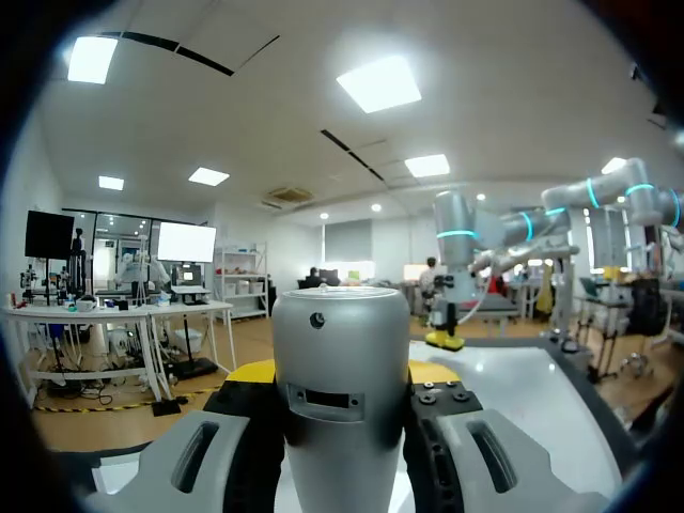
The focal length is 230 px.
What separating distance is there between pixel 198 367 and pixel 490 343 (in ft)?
7.94

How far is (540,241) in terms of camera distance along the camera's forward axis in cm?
115.7

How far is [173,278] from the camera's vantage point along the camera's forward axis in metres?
1.69

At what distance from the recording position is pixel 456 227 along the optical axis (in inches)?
20.03

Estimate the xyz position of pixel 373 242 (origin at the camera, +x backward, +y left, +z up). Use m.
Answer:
(-5.577, -0.652, 0.550)

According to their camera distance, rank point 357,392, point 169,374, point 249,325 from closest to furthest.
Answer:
point 357,392
point 169,374
point 249,325

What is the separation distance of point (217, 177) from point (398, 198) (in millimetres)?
3414

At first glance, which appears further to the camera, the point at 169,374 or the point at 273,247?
the point at 273,247

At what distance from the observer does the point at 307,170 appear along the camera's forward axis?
333.8 centimetres

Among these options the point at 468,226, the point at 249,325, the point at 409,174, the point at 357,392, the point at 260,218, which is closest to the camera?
the point at 357,392

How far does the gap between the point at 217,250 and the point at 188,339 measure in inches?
115.18

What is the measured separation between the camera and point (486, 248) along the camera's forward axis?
53.5cm

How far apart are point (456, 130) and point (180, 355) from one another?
425.7 centimetres

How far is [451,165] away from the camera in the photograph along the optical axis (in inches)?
117.31

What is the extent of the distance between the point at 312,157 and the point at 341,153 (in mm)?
424

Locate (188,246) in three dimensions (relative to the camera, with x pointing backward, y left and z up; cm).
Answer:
(-179.0, 152.4, 17.3)

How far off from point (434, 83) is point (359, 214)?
4.03 m

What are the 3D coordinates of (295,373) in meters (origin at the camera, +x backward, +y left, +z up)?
(-0.070, 0.018, -0.037)

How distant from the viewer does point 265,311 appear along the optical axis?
4.87 m

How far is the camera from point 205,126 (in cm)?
185.1

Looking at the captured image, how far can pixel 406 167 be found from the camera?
3.21 m

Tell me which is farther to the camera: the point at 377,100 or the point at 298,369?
the point at 377,100

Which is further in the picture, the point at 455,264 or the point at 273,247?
the point at 273,247
